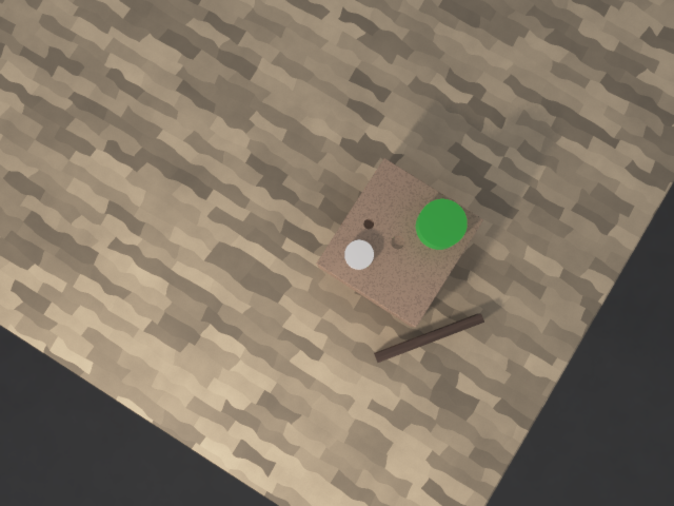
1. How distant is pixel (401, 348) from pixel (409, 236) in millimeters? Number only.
107
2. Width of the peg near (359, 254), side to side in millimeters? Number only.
26
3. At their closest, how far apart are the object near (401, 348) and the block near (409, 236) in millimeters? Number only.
11
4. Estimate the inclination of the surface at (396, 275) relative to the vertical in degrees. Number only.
90
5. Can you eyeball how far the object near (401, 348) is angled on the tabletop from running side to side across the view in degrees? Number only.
21
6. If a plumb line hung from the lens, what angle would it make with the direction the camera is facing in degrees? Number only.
6
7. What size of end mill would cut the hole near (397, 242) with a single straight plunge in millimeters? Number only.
12
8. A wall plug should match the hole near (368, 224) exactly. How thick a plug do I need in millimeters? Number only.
9
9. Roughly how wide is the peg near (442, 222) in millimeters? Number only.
43
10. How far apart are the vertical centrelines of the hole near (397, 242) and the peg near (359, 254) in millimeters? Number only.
37
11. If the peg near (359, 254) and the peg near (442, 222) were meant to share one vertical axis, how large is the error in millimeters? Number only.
77
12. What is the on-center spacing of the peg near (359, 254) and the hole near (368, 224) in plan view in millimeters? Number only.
30
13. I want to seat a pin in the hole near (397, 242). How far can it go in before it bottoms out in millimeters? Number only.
3
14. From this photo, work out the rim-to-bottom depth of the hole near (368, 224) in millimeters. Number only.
9
